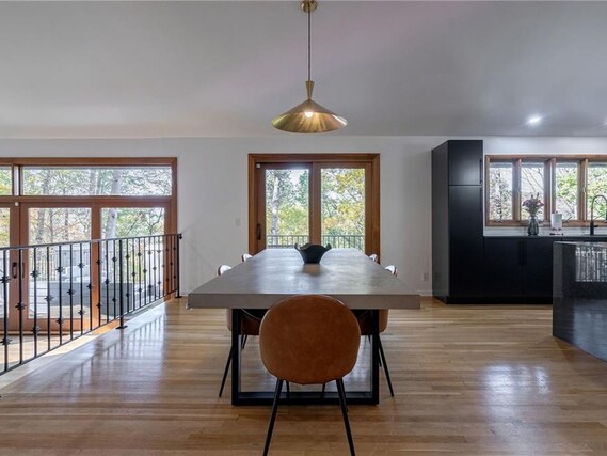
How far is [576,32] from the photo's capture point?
9.93 ft

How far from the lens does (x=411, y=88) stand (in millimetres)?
3794

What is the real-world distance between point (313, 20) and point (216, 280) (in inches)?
95.0

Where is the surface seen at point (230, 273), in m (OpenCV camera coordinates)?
(-0.42, 0.26, 2.01)

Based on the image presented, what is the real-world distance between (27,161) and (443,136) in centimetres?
576

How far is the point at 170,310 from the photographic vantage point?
4.13 metres

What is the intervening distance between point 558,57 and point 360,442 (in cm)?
385

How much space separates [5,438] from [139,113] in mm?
3585

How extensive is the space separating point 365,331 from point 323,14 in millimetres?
2565

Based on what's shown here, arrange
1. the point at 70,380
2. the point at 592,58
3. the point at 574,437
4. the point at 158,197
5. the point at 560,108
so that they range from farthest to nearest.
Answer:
1. the point at 158,197
2. the point at 560,108
3. the point at 592,58
4. the point at 70,380
5. the point at 574,437

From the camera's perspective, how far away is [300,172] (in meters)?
4.94

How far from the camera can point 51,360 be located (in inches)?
112

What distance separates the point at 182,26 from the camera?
3.04 metres

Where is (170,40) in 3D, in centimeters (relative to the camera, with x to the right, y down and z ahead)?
(-120, -170, 318)

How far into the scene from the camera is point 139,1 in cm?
283

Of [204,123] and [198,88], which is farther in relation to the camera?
[204,123]

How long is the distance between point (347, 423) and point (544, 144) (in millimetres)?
4888

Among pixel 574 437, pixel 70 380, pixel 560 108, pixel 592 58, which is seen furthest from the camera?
pixel 560 108

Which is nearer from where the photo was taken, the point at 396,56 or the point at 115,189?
the point at 396,56

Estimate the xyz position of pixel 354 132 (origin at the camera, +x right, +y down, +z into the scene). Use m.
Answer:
(0.69, -1.28, 4.66)

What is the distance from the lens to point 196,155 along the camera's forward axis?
192 inches

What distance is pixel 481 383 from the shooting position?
2184mm
